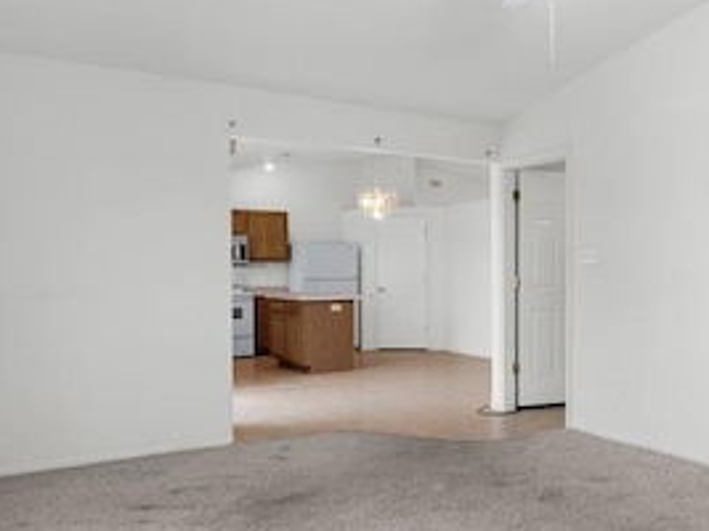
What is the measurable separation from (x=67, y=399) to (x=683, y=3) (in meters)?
4.17

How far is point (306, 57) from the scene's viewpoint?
4.87m

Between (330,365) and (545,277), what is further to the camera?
(330,365)

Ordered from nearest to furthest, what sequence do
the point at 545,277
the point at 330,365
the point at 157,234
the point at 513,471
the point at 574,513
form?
the point at 574,513, the point at 513,471, the point at 157,234, the point at 545,277, the point at 330,365

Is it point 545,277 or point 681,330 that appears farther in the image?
point 545,277

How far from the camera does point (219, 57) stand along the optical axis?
4883 mm

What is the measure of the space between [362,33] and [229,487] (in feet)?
8.39

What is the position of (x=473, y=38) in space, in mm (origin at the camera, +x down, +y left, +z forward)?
(-1329, -718, 4576)

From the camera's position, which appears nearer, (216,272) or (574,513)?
(574,513)

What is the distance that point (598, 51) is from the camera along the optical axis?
481cm

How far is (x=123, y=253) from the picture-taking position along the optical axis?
16.7ft

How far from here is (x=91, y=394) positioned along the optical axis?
5.04 meters

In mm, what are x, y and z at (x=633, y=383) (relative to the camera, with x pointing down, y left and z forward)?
(764, -1789, 4774)

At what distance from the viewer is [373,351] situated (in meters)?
10.8

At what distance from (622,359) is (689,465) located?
90 cm

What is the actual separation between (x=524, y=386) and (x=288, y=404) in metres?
2.01

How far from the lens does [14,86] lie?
16.0 ft

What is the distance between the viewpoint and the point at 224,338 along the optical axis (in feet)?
17.5

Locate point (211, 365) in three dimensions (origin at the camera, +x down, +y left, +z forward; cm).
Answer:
(63, 84, 532)

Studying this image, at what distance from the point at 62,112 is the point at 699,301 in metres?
3.79

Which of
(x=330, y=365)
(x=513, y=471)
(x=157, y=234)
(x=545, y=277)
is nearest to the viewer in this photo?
(x=513, y=471)

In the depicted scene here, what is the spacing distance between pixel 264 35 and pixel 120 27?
2.30ft

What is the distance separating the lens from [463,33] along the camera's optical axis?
4.50 meters
